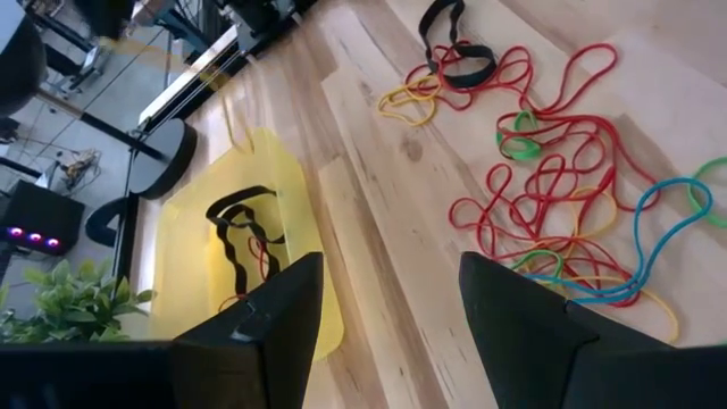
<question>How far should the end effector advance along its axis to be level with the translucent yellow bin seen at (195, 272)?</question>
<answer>Roughly 29.4 centimeters.</answer>
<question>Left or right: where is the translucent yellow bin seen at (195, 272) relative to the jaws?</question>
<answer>The answer is left.</answer>
